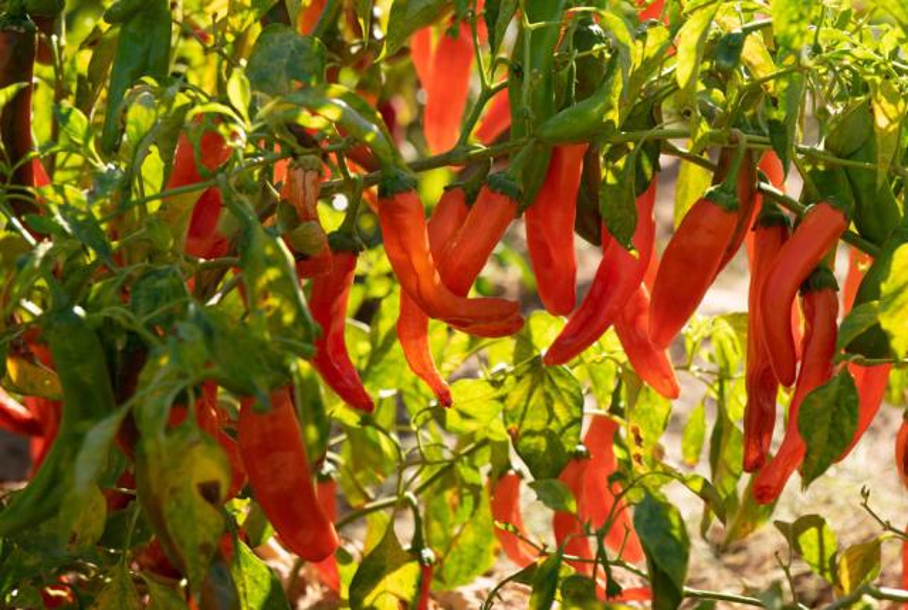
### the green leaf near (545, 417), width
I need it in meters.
about 0.044 m

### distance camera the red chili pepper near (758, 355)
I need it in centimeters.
about 125.4 cm

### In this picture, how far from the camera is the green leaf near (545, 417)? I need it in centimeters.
about 129.5 cm

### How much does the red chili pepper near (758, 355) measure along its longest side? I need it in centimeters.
about 14.5 cm

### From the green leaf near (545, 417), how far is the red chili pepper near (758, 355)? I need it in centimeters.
about 12.6 cm

